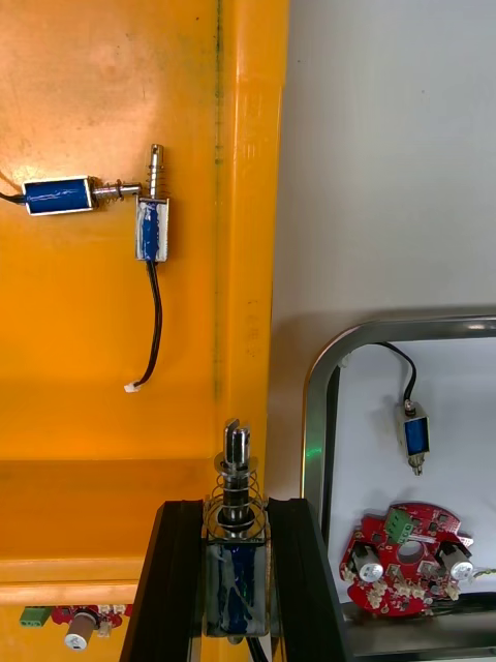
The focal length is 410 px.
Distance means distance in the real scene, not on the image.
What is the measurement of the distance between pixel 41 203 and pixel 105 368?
93 mm

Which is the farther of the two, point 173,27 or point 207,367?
point 207,367

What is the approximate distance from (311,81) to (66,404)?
214 millimetres

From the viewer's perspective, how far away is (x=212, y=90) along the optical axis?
0.18 m

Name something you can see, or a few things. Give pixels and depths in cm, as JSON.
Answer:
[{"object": "bin", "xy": [104, 340], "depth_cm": 22.3}]

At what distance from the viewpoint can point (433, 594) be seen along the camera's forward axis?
0.933 ft

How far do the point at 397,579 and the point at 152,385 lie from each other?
219 mm

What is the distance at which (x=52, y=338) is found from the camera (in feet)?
0.72

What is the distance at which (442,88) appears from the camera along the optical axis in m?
0.19

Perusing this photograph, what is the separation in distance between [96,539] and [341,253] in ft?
0.62

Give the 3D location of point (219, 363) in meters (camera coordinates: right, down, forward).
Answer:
(-0.010, 0.024, 0.230)

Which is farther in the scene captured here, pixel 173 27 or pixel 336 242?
pixel 336 242

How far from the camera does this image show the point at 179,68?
0.18 m

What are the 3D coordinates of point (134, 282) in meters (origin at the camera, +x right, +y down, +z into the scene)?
(-0.054, -0.020, 0.213)

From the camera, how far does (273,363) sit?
0.767 ft

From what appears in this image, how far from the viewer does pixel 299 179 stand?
0.20m

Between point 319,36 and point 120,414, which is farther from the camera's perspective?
point 120,414

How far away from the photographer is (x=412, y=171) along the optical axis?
20.3 cm
